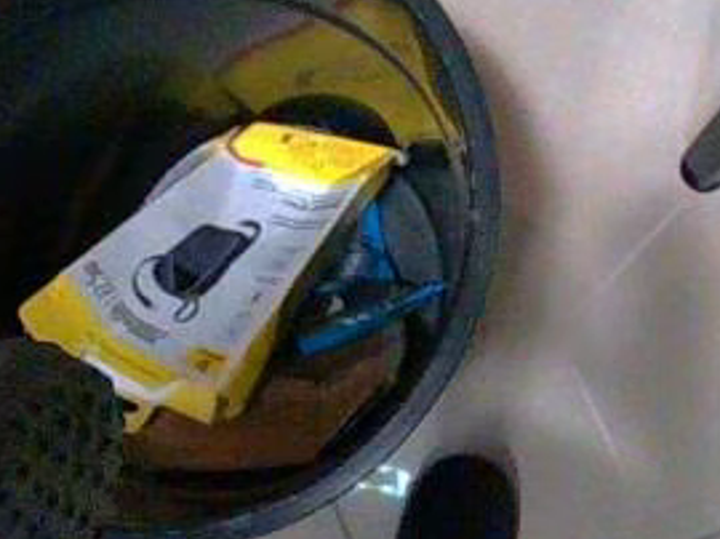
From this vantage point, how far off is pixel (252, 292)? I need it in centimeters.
53.3
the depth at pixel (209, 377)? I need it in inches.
19.6
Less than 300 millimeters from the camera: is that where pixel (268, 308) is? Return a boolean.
False
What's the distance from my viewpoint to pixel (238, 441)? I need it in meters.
0.495
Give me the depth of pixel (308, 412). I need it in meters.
0.502
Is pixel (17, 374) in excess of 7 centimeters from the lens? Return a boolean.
True
